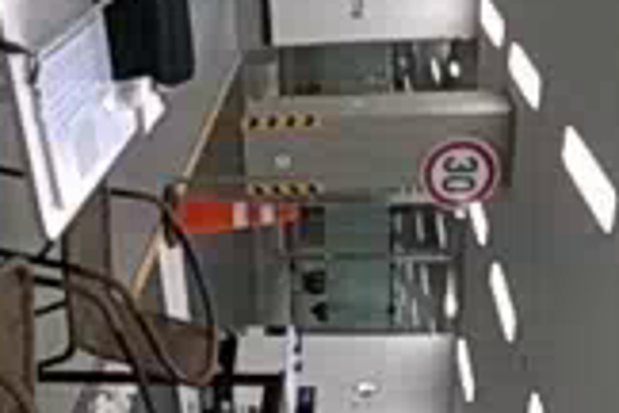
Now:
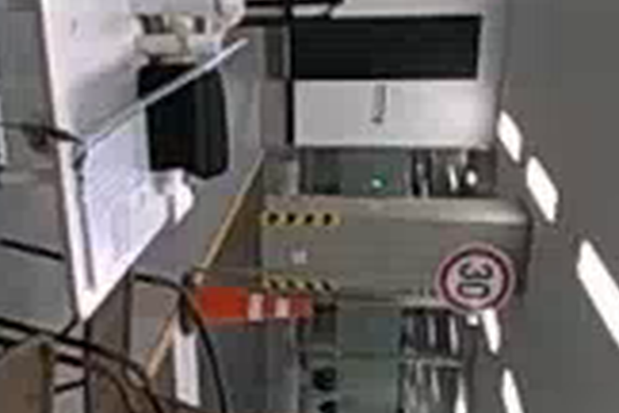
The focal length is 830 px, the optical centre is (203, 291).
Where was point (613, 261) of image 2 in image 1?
[598, 148]
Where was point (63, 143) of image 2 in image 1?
[13, 56]
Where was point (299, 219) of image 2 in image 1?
[281, 123]
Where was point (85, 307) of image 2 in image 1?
[53, 228]
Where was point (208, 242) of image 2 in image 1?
[187, 152]
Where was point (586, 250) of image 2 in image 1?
[571, 137]
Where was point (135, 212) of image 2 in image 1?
[100, 125]
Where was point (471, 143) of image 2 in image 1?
[454, 32]
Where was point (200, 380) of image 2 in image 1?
[188, 292]
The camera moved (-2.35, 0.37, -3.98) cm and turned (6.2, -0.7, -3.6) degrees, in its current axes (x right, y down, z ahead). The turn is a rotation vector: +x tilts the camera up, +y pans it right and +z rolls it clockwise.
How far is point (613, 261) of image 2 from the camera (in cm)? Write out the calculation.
In image 1: (598, 148)
Lens distortion: small
Without the rotation = (598, 148) rotated by (-6.2, 0.7, 3.6) degrees = (611, 264)
Parallax in y = 264 - 261 = 3 px, too small to triangulate
Estimated depth ≈ 530.8 cm
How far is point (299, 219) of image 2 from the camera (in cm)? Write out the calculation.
In image 1: (281, 123)
Lens distortion: small
Without the rotation = (281, 123) rotated by (-6.2, 0.7, 3.6) degrees = (297, 220)
Parallax in x = 297 - 299 = -2 px, too small to triangulate
Estimated depth ≈ 846.4 cm
